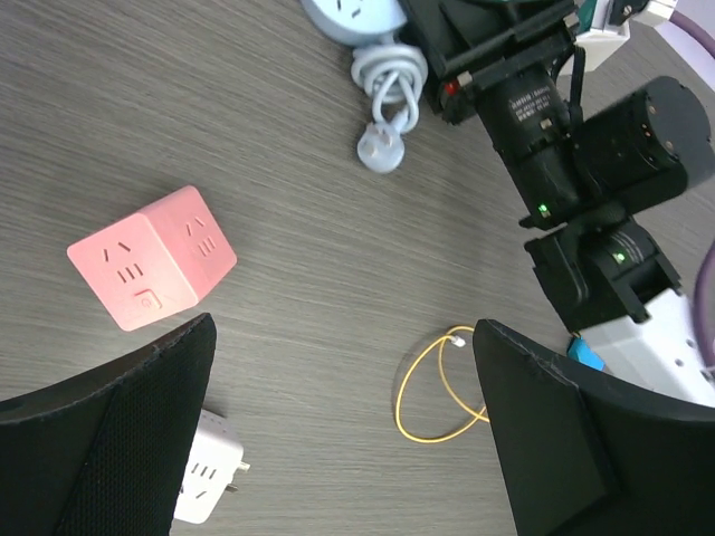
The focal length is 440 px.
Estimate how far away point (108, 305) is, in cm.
24.8
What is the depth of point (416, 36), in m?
0.320
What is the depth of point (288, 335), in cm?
35.7
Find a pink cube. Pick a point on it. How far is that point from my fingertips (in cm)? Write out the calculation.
Where the fingertips would meet: pixel (348, 324), depth ≈ 14.9 cm
Pink cube: pixel (150, 265), depth ≈ 23.7 cm
Ahead = object depth − fingertip depth = 23.7 − 14.9 = 8.8 cm
Right of the fingertips ≈ -11.0 cm
Down from the fingertips ≈ -2.1 cm
Straight-line distance = √(ahead² + right² + down²) = √(8.8² + (-11.0)² + (-2.1)²) = 14.2 cm
